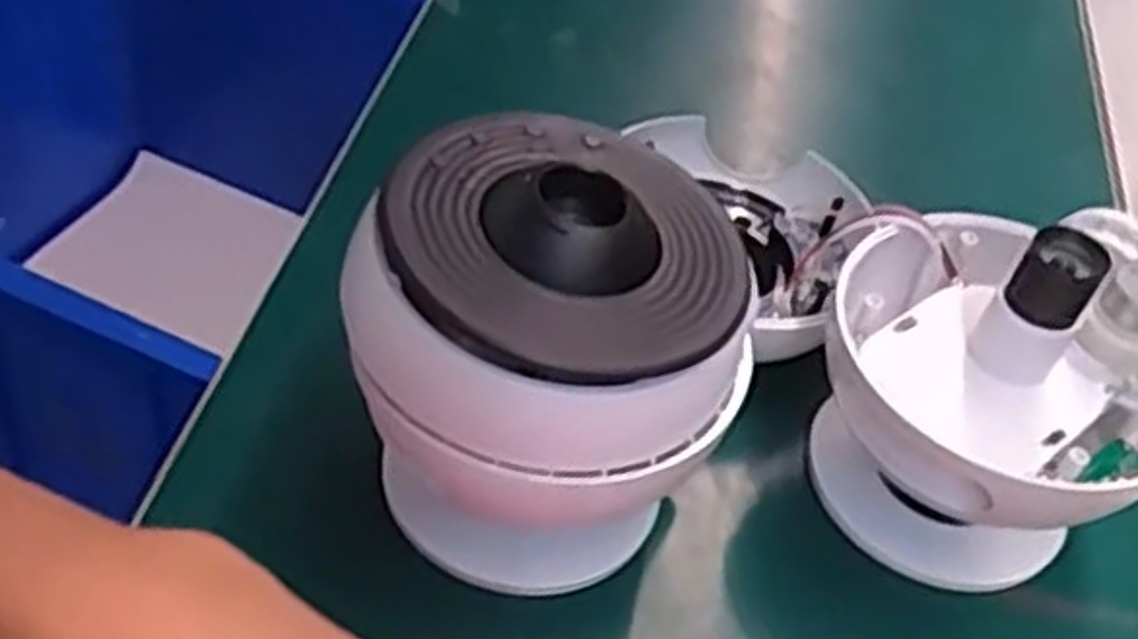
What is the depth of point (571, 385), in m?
0.327
